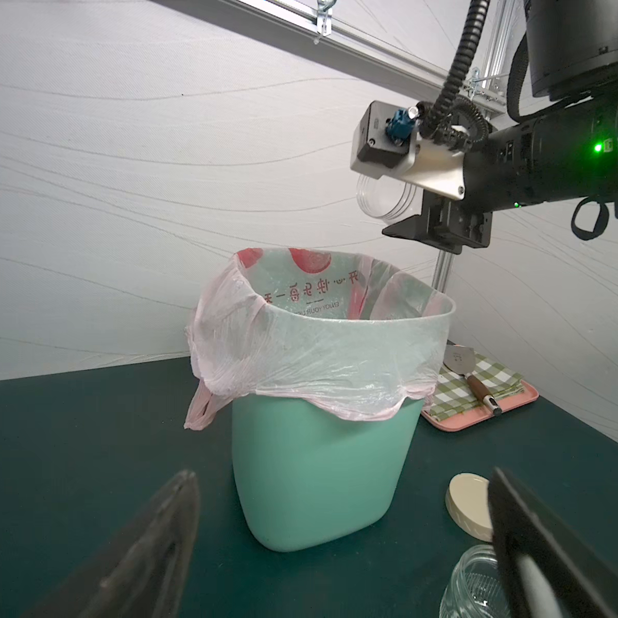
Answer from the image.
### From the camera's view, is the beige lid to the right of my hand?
yes

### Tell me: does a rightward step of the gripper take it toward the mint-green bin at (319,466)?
no

